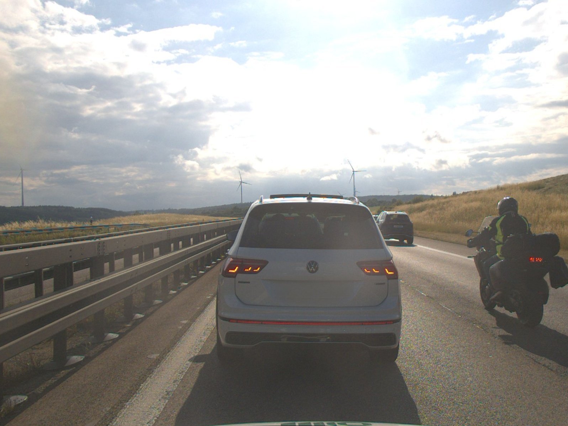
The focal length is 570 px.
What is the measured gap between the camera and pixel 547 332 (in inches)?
284

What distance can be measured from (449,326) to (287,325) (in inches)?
132

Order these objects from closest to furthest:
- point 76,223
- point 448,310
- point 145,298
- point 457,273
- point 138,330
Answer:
point 138,330 → point 448,310 → point 145,298 → point 457,273 → point 76,223

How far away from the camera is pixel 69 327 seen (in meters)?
5.26

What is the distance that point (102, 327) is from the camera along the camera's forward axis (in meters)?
7.49

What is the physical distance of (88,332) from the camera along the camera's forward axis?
808 centimetres

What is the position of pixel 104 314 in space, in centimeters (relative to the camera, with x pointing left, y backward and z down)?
(230, -739, 124)

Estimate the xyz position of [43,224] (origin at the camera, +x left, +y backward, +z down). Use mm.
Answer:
(16177, -38860, 769)

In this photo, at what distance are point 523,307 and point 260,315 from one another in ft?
14.1

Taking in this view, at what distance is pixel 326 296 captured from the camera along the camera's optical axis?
5319 mm

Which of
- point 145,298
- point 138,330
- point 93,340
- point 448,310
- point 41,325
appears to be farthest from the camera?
point 145,298

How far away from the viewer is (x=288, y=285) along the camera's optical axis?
5.06 metres

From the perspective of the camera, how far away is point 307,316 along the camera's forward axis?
5.26 m

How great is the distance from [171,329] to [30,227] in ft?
112

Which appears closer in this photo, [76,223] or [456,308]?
[456,308]

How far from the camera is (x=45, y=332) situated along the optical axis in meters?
4.78

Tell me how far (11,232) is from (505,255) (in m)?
31.8

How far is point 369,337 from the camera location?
492 centimetres

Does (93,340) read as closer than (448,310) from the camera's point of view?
Yes

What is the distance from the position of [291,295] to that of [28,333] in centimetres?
219

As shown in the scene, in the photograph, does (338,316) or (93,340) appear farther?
(93,340)

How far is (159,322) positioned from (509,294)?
194 inches

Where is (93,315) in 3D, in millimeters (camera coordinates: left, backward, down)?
(1941, -5888, 997)
